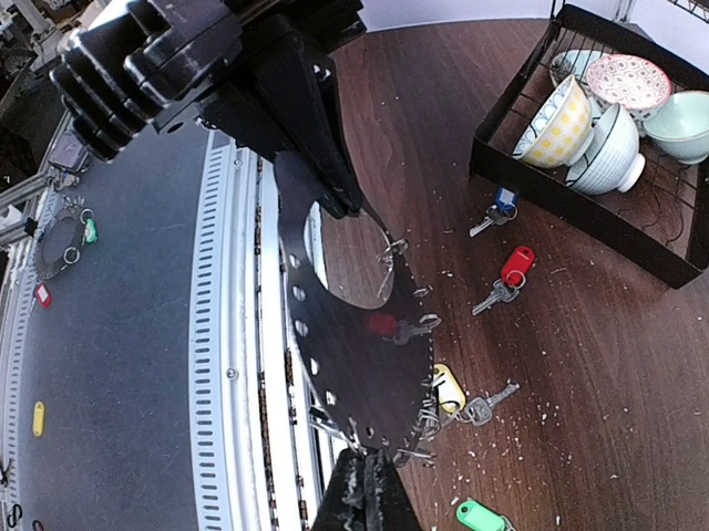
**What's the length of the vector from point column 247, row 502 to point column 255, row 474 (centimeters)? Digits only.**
3.2

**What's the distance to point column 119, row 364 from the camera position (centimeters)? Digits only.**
37.4

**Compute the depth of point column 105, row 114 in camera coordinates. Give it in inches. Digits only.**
2.3

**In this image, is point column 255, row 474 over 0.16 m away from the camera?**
Yes

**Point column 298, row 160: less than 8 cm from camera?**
No

